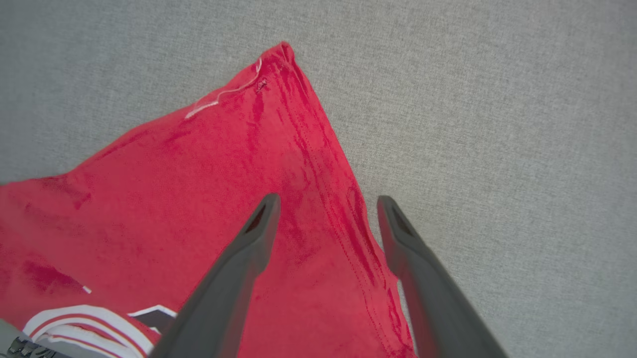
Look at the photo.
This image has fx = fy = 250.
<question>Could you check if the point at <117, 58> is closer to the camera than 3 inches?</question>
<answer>no</answer>
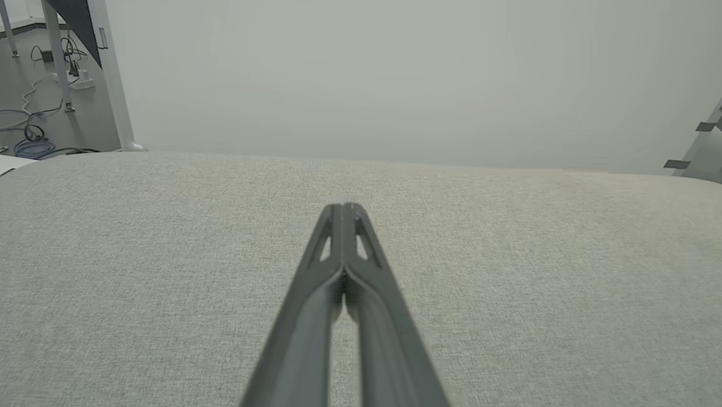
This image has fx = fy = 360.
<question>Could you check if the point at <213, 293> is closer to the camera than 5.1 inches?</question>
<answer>no</answer>
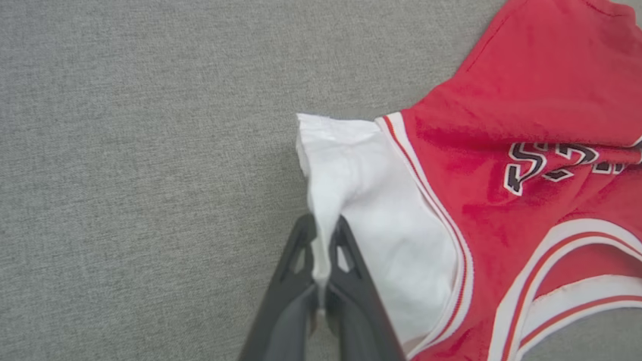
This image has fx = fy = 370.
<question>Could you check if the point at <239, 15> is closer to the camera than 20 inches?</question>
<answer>yes</answer>
